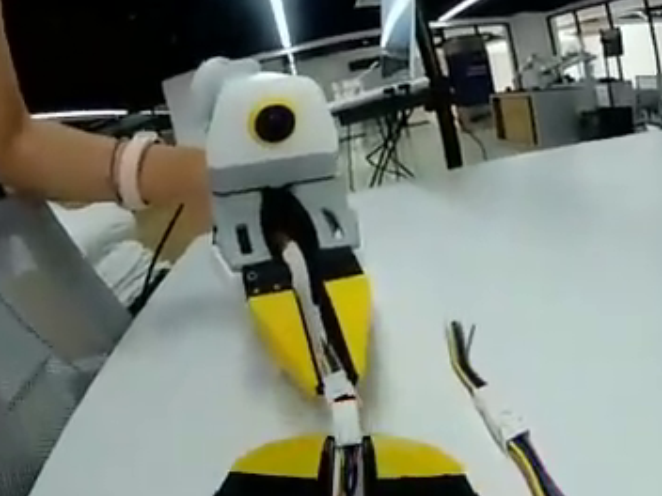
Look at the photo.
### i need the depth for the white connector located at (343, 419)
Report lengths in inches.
5.2

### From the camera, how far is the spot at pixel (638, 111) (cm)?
349.4

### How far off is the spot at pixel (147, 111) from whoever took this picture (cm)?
481.5

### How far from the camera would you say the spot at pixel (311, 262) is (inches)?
8.1

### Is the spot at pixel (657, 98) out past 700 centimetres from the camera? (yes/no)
no

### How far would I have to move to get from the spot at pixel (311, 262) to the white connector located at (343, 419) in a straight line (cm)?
9.1

